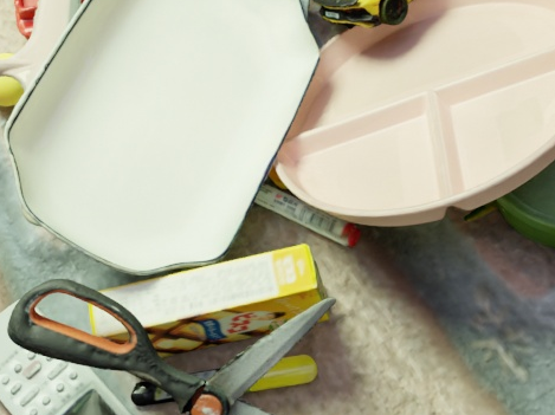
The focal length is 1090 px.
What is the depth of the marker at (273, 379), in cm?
70.1
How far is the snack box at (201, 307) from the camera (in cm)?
68.5
